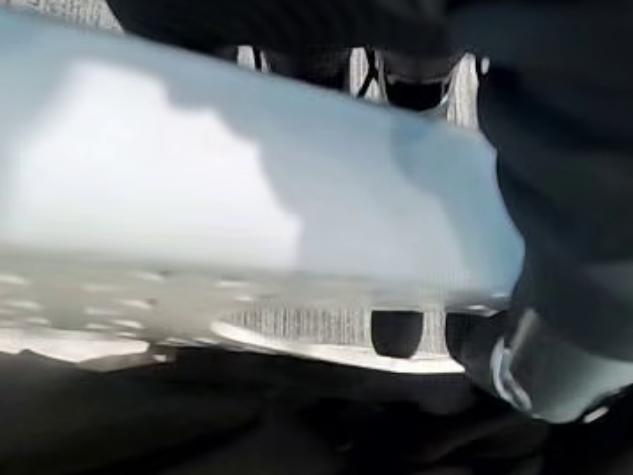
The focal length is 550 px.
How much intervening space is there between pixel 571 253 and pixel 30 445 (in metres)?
0.14

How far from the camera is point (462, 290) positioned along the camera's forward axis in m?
0.07

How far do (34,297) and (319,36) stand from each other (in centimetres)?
5.6

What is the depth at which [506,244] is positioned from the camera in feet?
0.23

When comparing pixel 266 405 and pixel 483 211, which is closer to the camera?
pixel 483 211

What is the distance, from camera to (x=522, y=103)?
0.05 metres

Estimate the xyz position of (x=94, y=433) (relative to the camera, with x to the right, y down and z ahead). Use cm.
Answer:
(-5.5, 5.0, 14.4)

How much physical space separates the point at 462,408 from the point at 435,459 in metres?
0.02

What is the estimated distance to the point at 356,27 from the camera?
7.0cm

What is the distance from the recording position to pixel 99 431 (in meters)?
0.14

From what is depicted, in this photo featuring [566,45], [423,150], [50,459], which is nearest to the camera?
[566,45]

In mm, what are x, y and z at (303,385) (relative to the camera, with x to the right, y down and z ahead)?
(-4, 42, 156)

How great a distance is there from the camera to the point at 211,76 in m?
0.06

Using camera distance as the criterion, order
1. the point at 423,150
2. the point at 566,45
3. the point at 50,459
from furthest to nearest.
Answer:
the point at 50,459, the point at 423,150, the point at 566,45

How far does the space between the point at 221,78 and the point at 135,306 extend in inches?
1.75

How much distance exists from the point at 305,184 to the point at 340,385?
10.3 cm

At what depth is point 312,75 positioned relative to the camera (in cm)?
13.9

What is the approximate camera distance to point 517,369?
0.274 ft

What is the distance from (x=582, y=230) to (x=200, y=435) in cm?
12.9

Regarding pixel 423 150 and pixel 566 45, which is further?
pixel 423 150

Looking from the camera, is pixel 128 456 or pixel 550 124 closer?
pixel 550 124

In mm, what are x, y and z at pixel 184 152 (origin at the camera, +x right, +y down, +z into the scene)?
(-14, -9, 61)

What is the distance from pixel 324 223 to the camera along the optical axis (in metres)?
0.07
